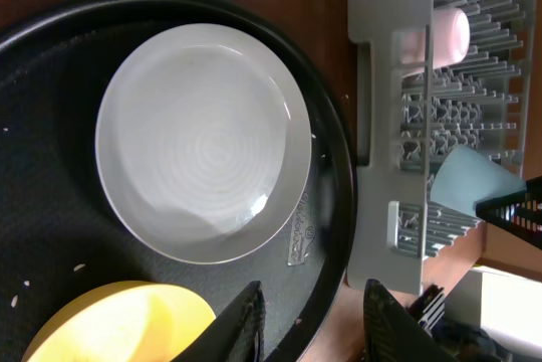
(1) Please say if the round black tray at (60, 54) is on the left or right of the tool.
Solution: Left
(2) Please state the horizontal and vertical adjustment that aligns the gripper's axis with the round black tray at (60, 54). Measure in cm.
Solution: 15.5 cm left and 5.5 cm up
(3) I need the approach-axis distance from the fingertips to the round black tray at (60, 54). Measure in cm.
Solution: 13.8 cm
